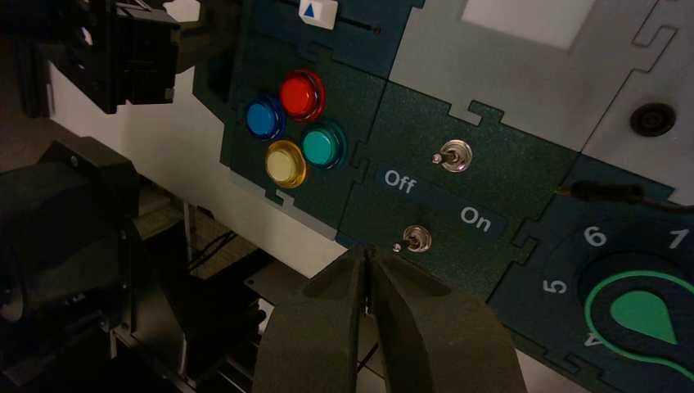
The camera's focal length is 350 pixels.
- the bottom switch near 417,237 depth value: 8.1 in
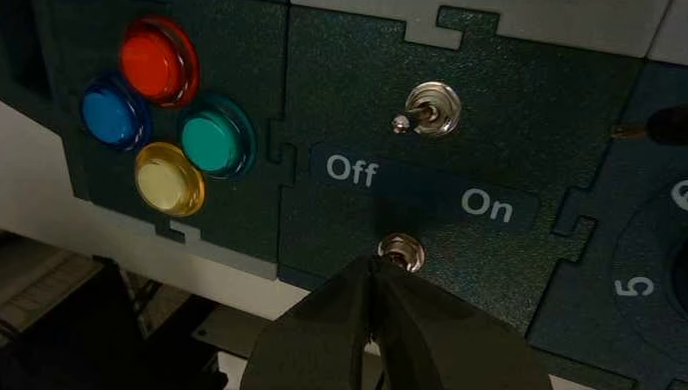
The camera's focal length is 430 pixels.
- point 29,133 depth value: 12.7 in
